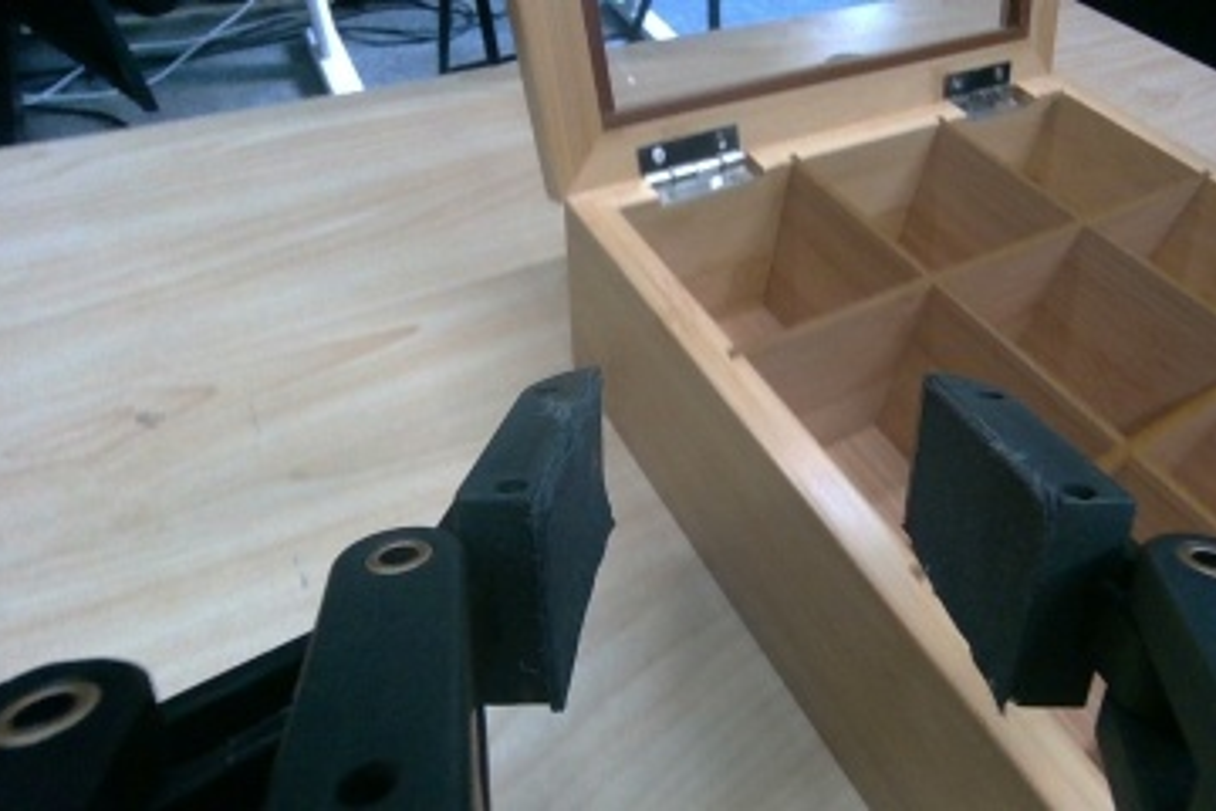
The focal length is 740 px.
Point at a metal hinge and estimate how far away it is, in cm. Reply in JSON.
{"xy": [700, 163], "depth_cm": 24.1}
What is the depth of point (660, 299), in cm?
19.6
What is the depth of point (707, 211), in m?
0.24
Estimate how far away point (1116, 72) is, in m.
0.49
